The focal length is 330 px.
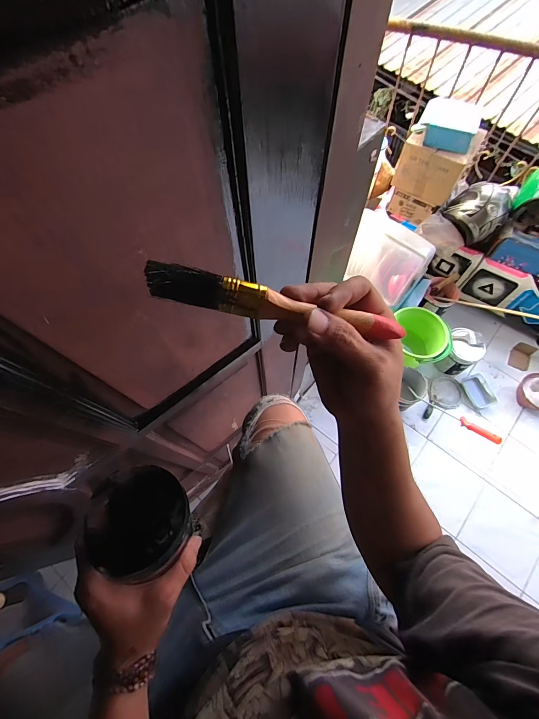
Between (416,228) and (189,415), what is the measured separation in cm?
145.5

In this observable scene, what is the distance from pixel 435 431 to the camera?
1.592m

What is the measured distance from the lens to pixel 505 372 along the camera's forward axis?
5.594 feet

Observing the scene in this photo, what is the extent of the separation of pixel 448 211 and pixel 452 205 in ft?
0.115

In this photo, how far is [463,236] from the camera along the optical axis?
1569mm

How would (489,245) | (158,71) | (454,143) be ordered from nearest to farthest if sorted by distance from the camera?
(158,71) < (454,143) < (489,245)

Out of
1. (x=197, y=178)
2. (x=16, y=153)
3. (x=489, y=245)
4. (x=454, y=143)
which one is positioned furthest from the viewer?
(x=489, y=245)

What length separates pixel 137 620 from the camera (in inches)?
11.27

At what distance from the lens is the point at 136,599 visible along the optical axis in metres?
0.289

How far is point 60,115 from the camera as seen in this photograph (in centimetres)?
19.0

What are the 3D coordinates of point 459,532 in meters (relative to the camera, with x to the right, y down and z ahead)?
(0.849, 0.775, 1.462)

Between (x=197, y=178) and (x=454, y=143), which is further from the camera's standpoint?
(x=454, y=143)

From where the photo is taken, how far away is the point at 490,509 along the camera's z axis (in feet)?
4.875

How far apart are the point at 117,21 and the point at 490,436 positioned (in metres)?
1.429

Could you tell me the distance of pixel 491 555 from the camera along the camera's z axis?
4.708 feet

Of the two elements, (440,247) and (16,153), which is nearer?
(16,153)

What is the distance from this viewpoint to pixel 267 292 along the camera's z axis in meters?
0.201

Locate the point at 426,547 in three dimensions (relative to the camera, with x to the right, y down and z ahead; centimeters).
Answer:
(15.4, 18.5, 32.1)

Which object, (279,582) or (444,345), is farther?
(444,345)

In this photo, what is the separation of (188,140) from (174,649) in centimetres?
54.8

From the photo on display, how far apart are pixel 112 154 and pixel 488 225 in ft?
5.706

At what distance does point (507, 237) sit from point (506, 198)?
0.629 ft

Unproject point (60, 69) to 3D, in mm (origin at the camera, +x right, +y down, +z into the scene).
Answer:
(-113, -157, 177)
